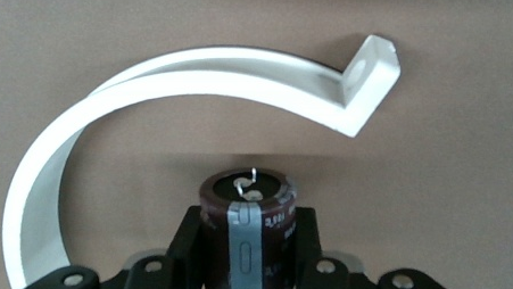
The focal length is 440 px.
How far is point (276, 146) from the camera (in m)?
0.162
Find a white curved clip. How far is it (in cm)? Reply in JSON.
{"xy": [295, 84], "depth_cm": 13.2}
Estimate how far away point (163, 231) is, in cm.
17.9
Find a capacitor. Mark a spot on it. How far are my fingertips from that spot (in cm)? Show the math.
Where the fingertips would meet: at (250, 247), depth ≈ 16.4 cm
Capacitor: at (247, 204), depth ≈ 12.7 cm
Ahead = object depth - fingertip depth = 12.7 - 16.4 = -3.7 cm
Right of the fingertips ≈ 0.2 cm
Down from the fingertips ≈ -2.7 cm
Total distance = √(ahead² + right² + down²) = √((-3.7)² + 0.2² + (-2.7)²) = 4.6 cm
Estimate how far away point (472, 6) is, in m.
0.141
